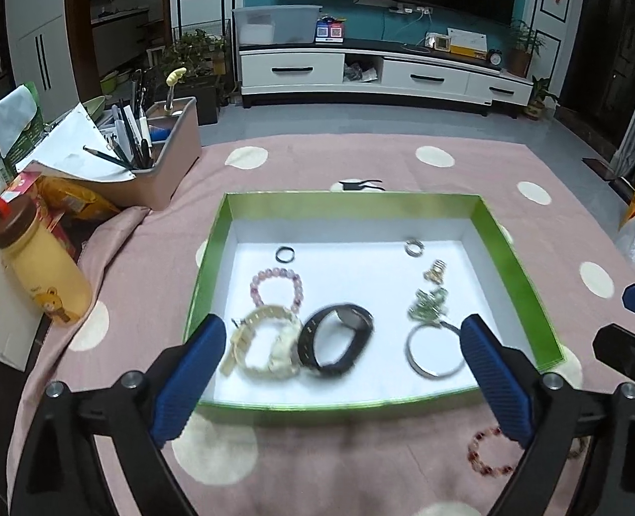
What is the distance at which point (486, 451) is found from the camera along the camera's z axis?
0.626 ft

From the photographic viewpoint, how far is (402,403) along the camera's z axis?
165mm

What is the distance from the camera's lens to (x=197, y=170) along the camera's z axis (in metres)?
0.448

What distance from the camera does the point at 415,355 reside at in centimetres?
25.5

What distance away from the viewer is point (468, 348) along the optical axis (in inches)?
3.93

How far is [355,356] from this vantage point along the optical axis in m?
0.250

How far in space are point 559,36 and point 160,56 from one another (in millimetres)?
4000

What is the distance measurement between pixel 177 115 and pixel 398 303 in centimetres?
39.8

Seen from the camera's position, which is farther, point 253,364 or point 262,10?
point 262,10

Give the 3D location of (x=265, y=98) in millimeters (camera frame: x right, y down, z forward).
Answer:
(-330, -953, 1669)

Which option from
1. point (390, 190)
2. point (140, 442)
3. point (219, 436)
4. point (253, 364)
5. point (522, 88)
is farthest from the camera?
point (522, 88)

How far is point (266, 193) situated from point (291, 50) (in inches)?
60.68

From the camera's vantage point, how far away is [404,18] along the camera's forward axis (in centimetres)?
151.2

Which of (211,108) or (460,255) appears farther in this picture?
(211,108)

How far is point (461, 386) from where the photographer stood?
0.232m

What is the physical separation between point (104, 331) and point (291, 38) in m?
1.719

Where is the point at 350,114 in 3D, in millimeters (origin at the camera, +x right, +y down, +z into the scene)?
(184, -822, 1636)

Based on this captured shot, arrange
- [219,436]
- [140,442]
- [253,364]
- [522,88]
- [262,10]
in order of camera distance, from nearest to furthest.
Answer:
[140,442]
[219,436]
[253,364]
[262,10]
[522,88]

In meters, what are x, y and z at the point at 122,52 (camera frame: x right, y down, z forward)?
(-2.082, -2.030, 2.172)

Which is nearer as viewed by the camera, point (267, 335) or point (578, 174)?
point (267, 335)

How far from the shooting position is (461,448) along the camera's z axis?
19.6 cm

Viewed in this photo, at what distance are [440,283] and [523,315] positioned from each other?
0.100 meters

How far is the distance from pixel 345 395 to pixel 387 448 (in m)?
0.056
